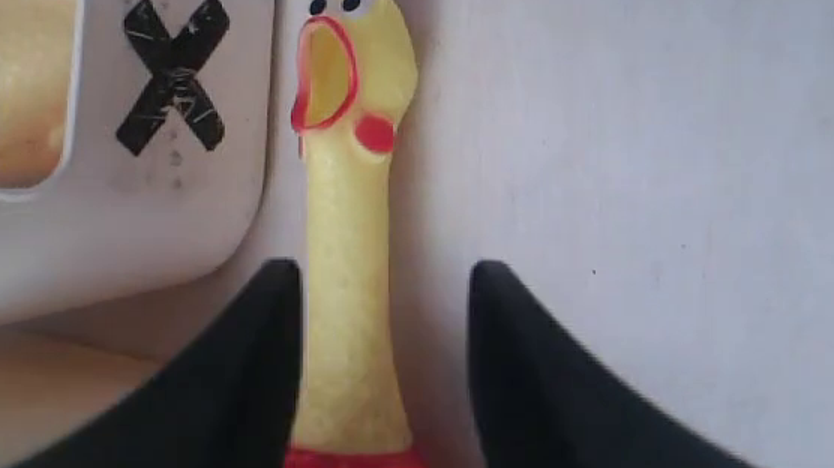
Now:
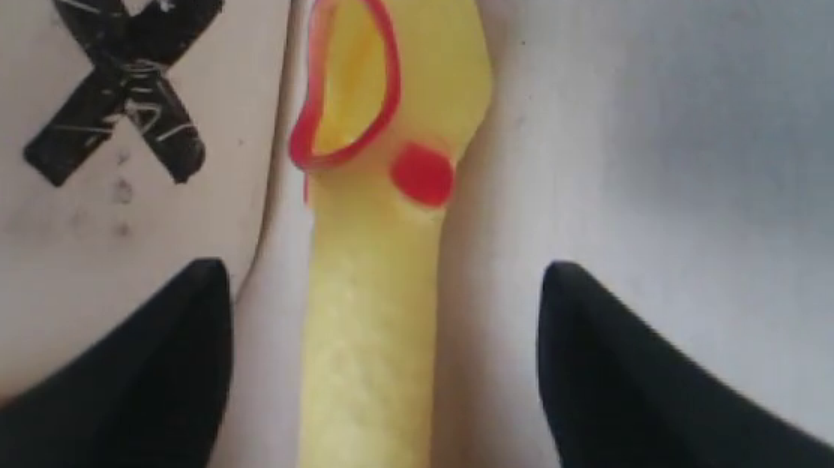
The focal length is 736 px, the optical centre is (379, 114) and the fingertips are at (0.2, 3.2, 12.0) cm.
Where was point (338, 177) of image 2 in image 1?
[321, 139]
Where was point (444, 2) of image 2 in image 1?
[384, 26]
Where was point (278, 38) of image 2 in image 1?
[266, 41]
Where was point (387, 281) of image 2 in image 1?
[356, 200]
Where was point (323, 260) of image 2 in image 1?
[314, 190]
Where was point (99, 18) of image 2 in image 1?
[153, 43]
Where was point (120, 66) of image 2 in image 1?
[168, 73]
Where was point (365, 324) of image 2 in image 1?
[344, 227]
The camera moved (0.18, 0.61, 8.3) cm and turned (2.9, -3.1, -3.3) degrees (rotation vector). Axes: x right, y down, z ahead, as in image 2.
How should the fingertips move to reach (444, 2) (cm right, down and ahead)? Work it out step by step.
Same point in image 1: (384, 26)
Lens distortion: small
Corrected for the turn = (384, 26) rotated by (-2.9, 3.1, 3.3) degrees = (428, 65)
Disparity in y = 65 - 2 = 63 px
Pixels from centre = 65 - 114 = -49 px
Depth = (focal length * move down - pixels from centre * move ahead) / disparity = (736 * 0.61 - (-49) * 8.3) / 63 = (448.96 - (-406.7)) / 63 = 855.66 / 63 = 13.6 cm
Right of the camera = (x - centre x) * depth / focal length = (444 - 379) * 13.6 / 736 = 1.2 cm
Down from the camera = (y - centre y) * depth / focal length = (2 - 114) * 13.6 / 736 = -2.1 cm
Offset = (right, down, depth) - fingertips = (1.2, -2.1, 13.6) - (0.2, 3.2, 12.0) = (1.0, -5.3, 1.6) cm
Between the fingers? no
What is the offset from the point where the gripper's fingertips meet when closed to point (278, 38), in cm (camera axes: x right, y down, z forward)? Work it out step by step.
Same point in image 1: (266, 41)
Lens distortion: small
Corrected for the turn = (266, 41) rotated by (-2.9, 3.1, 3.3) degrees = (310, 74)
Disparity in y = 74 - 38 = 36 px
Pixels from centre = 74 - 114 = -40 px
Depth = (focal length * move down - pixels from centre * move ahead) / disparity = (736 * 0.61 - (-40) * 8.3) / 36 = (448.96 - (-332)) / 36 = 780.96 / 36 = 21.7 cm
Right of the camera = (x - centre x) * depth / focal length = (278 - 379) * 21.7 / 736 = -3.0 cm
Down from the camera = (y - centre y) * depth / focal length = (38 - 114) * 21.7 / 736 = -2.2 cm
Offset = (right, down, depth) - fingertips = (-3.0, -2.2, 21.7) - (0.2, 3.2, 12.0) = (-3.2, -5.4, 9.7) cm
Between the fingers? no
